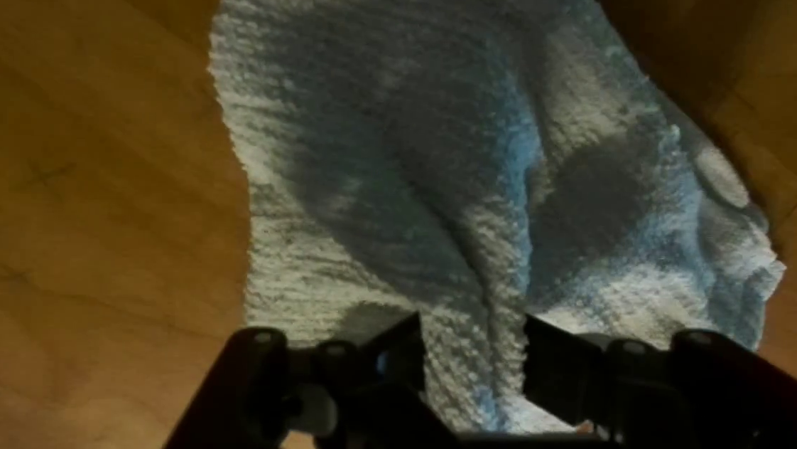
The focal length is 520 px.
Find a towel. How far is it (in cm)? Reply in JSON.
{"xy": [491, 187], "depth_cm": 15.0}
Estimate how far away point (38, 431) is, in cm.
21.5
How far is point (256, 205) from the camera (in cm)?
16.8
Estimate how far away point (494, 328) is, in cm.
14.9
